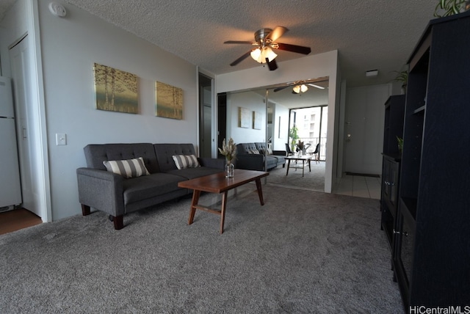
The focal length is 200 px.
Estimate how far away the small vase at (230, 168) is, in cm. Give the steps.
Opposite edges: (230, 160), (229, 177)
Real size ≈ 21.8 cm
Size in the image = √((230 - 229)² + (177 - 160)²) = 17 px
Distance = focal length × real size / size in the image = 200 × 21.8 / 17 = 256.5 cm
